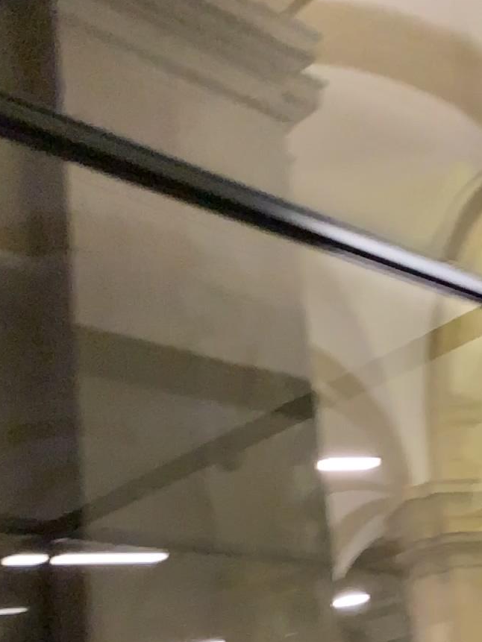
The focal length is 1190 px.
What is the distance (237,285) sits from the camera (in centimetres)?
334

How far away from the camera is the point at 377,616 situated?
3096mm

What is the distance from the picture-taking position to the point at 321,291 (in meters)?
3.49

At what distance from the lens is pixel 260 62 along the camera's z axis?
2577mm

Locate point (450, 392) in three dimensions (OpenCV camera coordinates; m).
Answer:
(0.62, 0.21, 3.48)

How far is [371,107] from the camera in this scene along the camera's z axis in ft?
9.22

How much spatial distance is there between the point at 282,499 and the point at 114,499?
472 millimetres

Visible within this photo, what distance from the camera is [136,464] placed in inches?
119

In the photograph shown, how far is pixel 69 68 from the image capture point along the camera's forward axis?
2.52 metres

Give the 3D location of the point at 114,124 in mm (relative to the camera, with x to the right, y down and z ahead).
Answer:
(-276, -429, 2678)

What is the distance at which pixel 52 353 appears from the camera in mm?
3007

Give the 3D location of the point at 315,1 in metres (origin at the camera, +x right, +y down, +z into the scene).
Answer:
(0.15, -0.62, 2.39)

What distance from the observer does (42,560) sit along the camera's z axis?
2810mm
